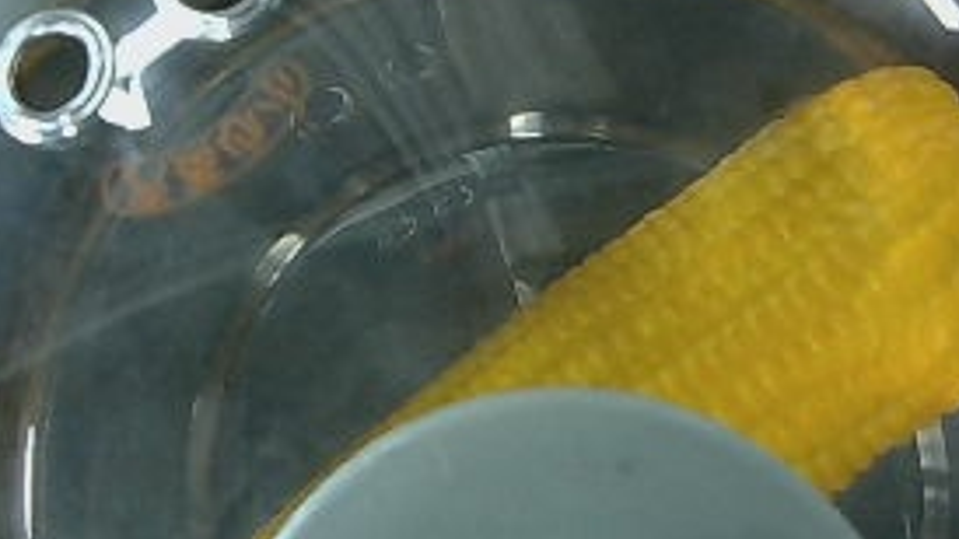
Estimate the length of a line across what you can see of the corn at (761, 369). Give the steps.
Real size ≈ 4.8 cm
Edges: (651, 219), (846, 484)
Size in pixels = √((846 - 651)² + (484 - 219)²) = 329 px
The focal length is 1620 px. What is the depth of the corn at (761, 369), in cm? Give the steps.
Distance = focal length · real size / size in pixels = 1620 · 4.8 / 329 = 23.6 cm
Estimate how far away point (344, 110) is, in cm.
27.4
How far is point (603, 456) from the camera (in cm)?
15.3
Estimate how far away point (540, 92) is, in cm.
28.1
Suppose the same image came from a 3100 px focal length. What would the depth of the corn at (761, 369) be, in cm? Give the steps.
Distance = focal length · real size / size in pixels = 3100 · 4.8 / 329 = 45.2 cm
